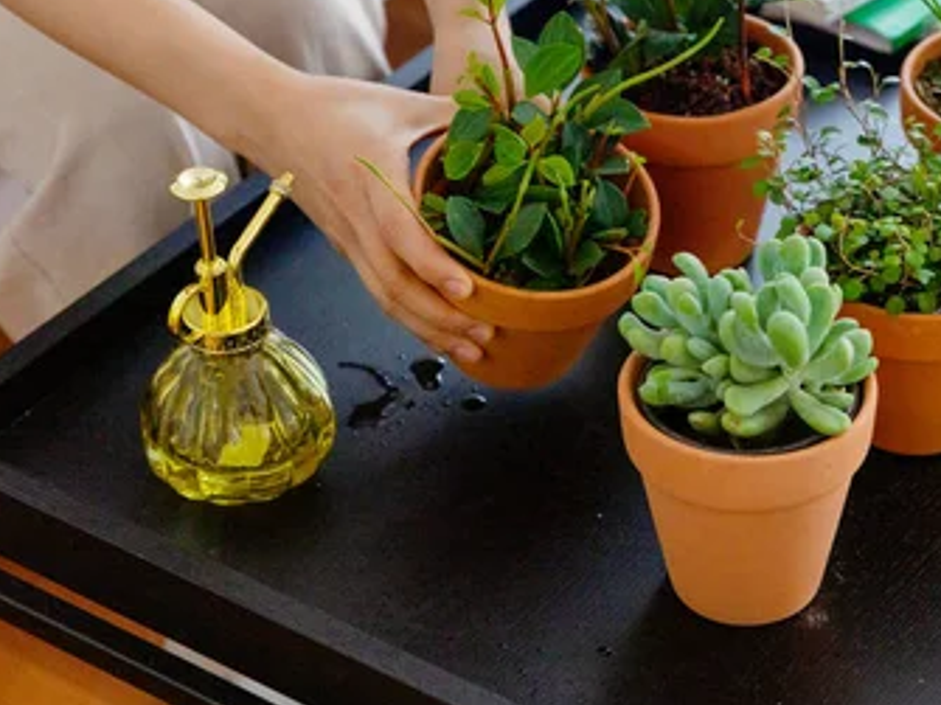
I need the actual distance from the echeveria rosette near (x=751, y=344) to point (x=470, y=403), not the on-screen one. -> about 0.9 ft
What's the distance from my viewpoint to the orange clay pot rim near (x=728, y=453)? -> about 4.2 ft
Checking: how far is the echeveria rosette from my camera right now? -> about 4.1 ft
